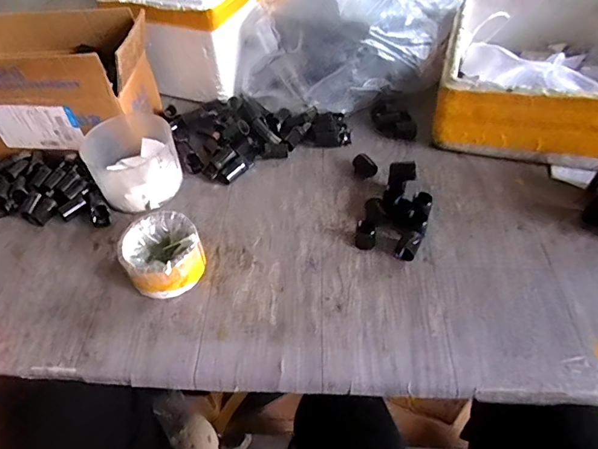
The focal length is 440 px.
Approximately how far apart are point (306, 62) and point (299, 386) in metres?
0.440

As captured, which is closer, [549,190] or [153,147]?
[549,190]

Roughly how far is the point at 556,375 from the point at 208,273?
0.355 m

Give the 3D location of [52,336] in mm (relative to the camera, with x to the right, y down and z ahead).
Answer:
(-261, 119, 455)

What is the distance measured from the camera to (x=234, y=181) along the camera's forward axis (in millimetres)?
600

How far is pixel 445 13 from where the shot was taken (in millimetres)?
659

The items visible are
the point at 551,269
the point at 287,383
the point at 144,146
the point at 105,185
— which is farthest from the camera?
the point at 144,146

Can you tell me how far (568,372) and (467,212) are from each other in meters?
0.202

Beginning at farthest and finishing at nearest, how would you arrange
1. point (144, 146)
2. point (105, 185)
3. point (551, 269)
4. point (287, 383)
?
point (144, 146)
point (105, 185)
point (551, 269)
point (287, 383)

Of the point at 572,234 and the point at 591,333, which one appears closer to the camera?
the point at 591,333

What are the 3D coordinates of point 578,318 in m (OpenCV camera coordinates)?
(0.268, 0.090, 0.440)

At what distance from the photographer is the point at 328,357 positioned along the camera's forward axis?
0.430 metres

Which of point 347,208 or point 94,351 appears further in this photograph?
point 347,208

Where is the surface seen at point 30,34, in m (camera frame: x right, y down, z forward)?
(-0.390, -0.275, 0.623)

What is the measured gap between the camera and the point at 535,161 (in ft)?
1.914

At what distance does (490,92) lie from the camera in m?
0.527

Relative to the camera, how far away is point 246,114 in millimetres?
653

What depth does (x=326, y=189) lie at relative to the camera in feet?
1.892

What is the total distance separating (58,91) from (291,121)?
31.2cm

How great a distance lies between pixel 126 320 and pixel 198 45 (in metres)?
0.412

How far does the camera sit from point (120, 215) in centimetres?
56.3

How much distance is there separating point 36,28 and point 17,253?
0.329 meters

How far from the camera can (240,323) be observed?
0.459m
